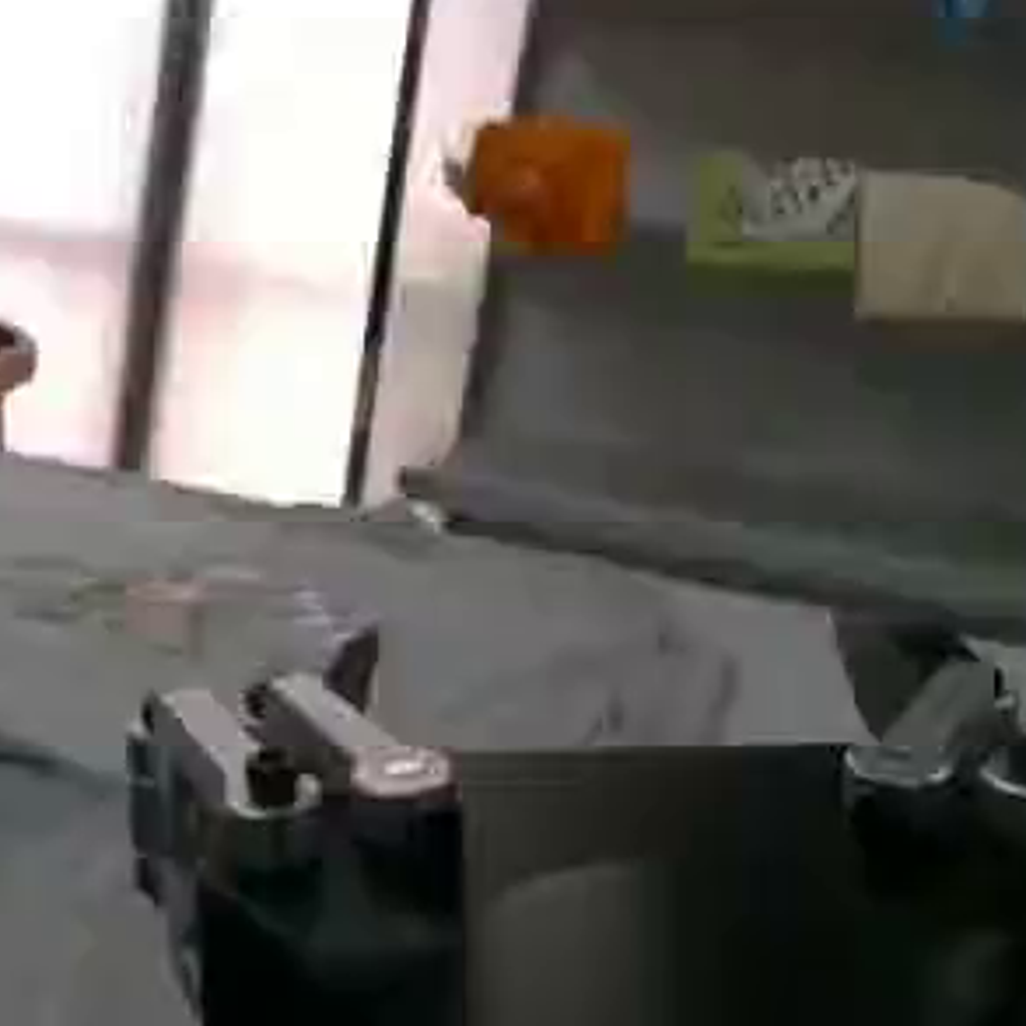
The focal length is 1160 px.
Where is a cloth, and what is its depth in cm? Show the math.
Position in the image: (950, 232)
Endpoints: (948, 316), (952, 176)
Span in the image = √((952 − 948)² + (316 − 176)²) = 140 px
Actual span ≈ 15.3 cm
Depth = focal length × actual span / span in the image = 1160 × 15.3 / 140 = 126.8 cm
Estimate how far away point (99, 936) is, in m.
0.316
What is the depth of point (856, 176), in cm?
127.5
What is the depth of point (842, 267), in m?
1.262
